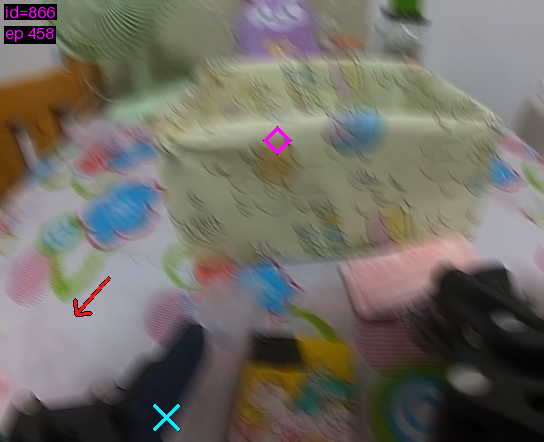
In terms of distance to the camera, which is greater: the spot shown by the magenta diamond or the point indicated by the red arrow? point indicated by the red arrow
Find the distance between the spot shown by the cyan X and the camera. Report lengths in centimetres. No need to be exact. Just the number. 8
